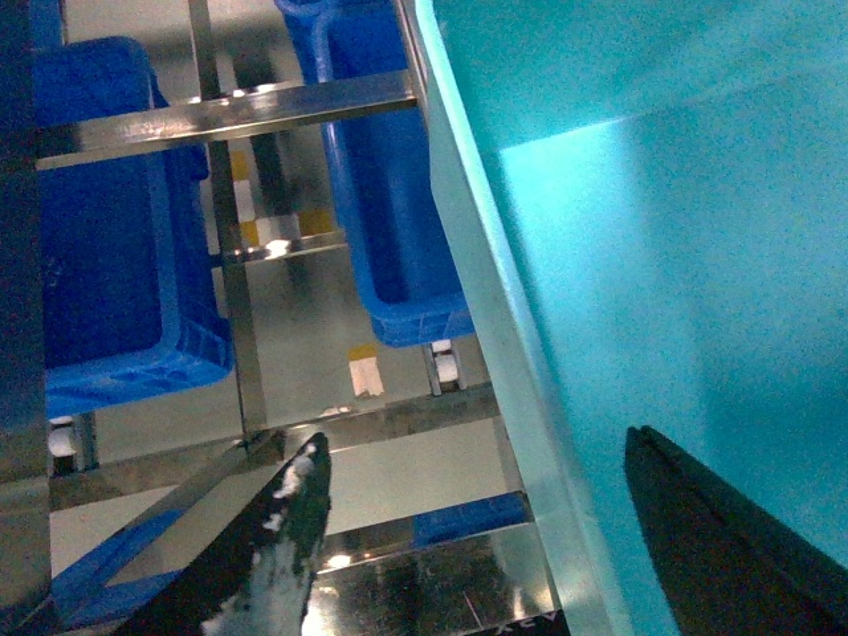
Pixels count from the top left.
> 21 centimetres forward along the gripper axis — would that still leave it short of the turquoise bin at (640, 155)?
No
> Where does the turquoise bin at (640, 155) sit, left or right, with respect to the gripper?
Right
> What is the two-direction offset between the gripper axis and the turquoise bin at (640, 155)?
7.8 centimetres to the right and 2.0 centimetres up
